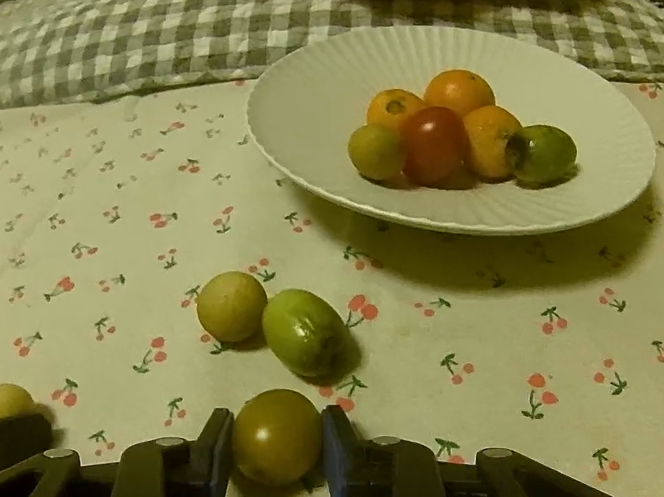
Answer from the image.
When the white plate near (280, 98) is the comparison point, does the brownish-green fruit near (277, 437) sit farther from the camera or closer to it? Closer.
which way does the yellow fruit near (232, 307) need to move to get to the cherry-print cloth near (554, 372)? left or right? Right.
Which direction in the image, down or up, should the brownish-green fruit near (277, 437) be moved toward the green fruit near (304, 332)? Up.
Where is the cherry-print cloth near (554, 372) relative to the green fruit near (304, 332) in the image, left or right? Right.
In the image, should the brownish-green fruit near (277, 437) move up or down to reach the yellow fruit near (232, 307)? Up.
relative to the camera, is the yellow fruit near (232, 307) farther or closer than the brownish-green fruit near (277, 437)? Farther.
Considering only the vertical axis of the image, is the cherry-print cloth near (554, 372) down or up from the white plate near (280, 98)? Down.
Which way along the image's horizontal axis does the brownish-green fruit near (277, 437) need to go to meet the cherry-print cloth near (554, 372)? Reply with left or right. Right.
